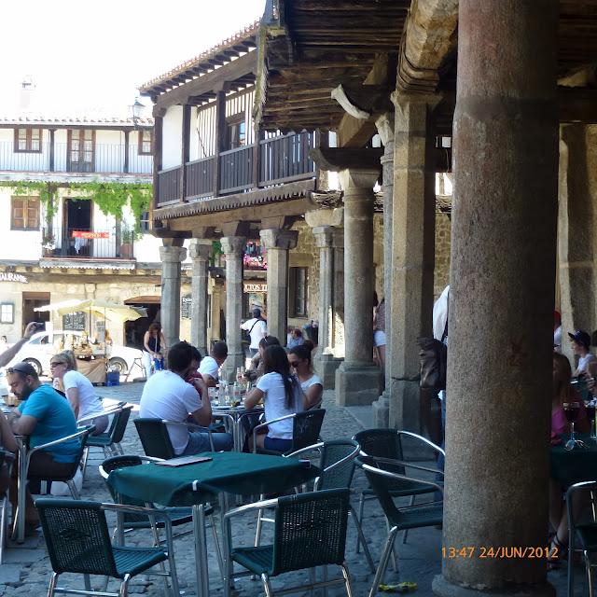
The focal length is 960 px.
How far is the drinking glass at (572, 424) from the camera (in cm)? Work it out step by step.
Endpoints: (571, 402), (572, 449)
Real size ≈ 25.3 cm
Size in pixels = sqrt((572 - 571)^2 + (449 - 402)^2) = 47 px
Depth = focal length * real size / size in pixels = 960 * 25.3 / 47 = 516.8 cm
